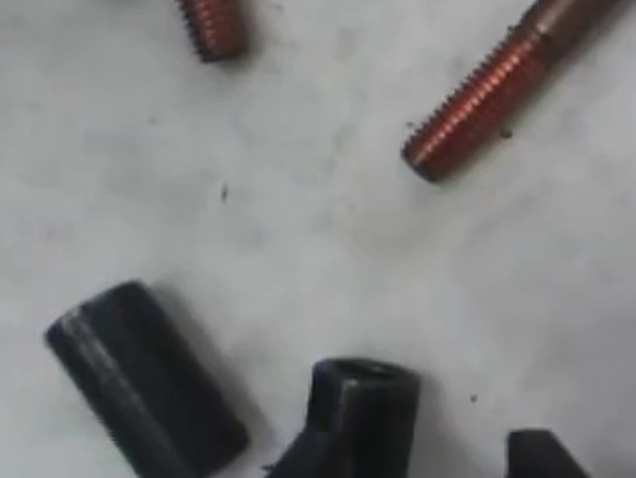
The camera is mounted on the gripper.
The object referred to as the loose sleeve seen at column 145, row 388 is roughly 34 mm long.
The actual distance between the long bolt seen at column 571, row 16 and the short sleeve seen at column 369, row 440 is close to 74 mm.
